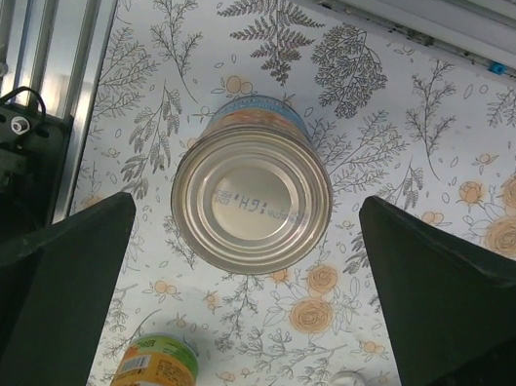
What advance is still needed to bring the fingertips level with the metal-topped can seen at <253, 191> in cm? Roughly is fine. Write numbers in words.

three centimetres

